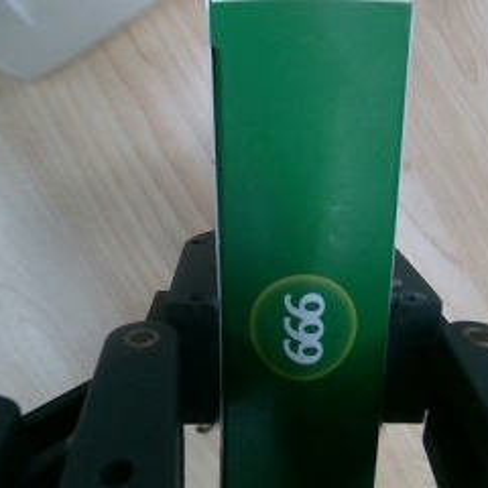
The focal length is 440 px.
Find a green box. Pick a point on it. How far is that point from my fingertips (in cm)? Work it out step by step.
Where the fingertips would meet: at (284, 269), depth ≈ 11.2 cm
Green box: at (312, 55), depth ≈ 6.1 cm
Forward = object depth - fingertip depth = 6.1 - 11.2 = -5.1 cm
Right of the fingertips ≈ 0.0 cm
Down from the fingertips ≈ -3.3 cm
Distance = √(forward² + right² + down²) = √((-5.1)² + 0.0² + (-3.3)²) = 6.1 cm
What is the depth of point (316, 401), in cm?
7.3
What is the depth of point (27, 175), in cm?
22.6
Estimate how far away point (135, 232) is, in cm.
23.5
